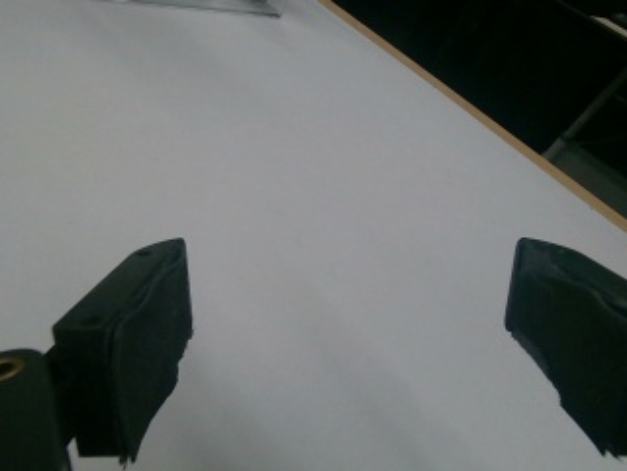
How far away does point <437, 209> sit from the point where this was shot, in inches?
Point <437, 209> sits about 11.4 in away.
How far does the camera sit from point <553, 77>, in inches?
It's 59.6 in away.
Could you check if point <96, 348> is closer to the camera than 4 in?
Yes.
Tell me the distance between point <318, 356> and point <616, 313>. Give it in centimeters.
I'd say 12.1 cm.
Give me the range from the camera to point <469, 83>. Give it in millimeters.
About 1662 mm from the camera.
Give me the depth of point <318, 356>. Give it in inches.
The depth is 6.8 in.
